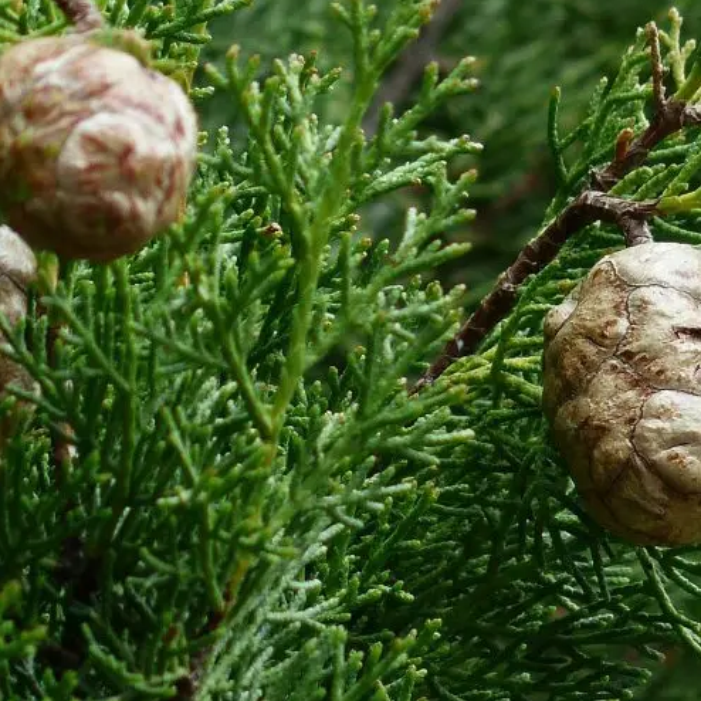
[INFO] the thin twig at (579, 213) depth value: 27.6 centimetres
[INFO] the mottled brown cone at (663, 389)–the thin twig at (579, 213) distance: 2.7 centimetres
